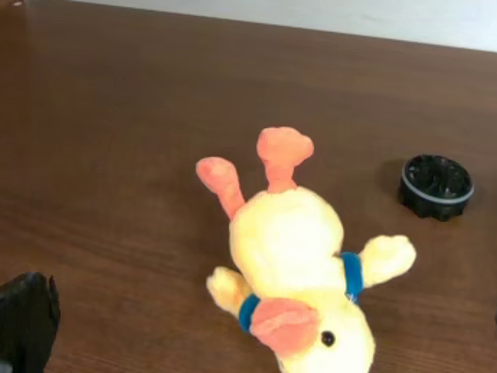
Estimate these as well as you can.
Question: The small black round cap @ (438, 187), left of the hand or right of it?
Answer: From what I can see, right.

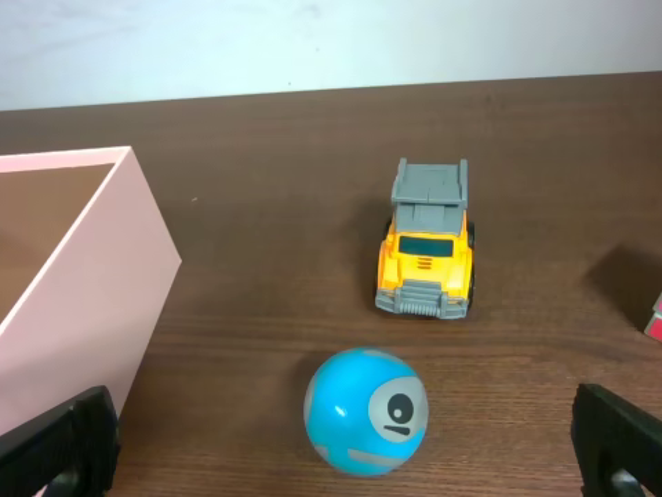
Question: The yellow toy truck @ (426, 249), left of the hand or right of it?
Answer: From what I can see, right.

